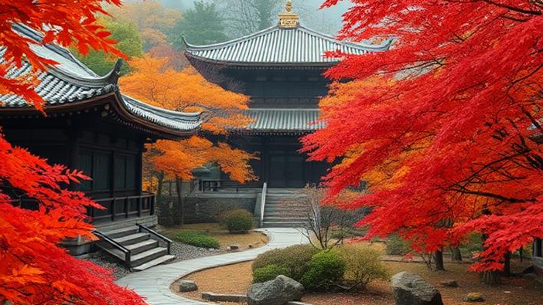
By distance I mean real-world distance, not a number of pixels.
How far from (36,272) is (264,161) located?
2573 cm

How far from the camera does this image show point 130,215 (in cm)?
1710

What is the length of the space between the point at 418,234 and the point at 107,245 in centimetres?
993

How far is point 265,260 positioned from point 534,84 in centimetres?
796

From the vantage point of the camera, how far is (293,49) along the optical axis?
30566 millimetres

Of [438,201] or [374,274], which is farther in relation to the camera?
[374,274]

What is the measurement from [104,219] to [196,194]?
35.1 ft

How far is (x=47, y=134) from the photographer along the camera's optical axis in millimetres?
13625

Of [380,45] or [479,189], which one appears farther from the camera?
[380,45]

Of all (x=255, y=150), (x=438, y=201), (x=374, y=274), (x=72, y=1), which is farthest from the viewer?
(x=255, y=150)

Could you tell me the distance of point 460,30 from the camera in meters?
5.11

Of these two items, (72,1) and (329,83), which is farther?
(329,83)

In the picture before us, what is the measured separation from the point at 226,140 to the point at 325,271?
17.1 meters

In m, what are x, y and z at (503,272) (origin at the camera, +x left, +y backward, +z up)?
(-5.69, -12.69, -2.94)

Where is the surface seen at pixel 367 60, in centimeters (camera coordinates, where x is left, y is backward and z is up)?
(-104, -549, 99)

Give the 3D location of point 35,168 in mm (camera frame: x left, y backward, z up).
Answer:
(1887, -4162, -127)

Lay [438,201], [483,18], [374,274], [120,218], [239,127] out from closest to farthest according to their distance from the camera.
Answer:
[483,18]
[438,201]
[374,274]
[120,218]
[239,127]

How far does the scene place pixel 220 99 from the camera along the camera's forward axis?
2171 cm

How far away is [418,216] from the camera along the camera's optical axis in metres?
6.25

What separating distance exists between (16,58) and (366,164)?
3768 millimetres

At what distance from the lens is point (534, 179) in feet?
17.5

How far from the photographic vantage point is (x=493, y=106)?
4189mm

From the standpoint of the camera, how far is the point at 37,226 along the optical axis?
3.20 metres
